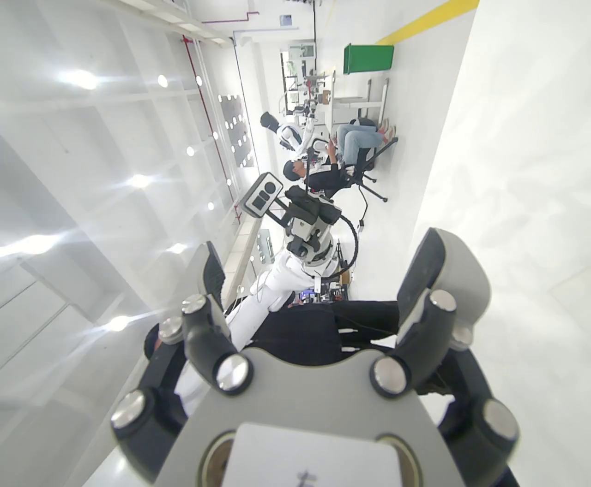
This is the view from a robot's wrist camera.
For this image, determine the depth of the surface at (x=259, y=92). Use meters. 5.857
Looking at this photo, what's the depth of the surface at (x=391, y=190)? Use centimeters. 229.4
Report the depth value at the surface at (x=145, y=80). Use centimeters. 410.5
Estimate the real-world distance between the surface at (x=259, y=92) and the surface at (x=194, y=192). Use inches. 134.5
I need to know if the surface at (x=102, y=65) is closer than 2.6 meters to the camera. No
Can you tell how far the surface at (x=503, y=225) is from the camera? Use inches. 10.7
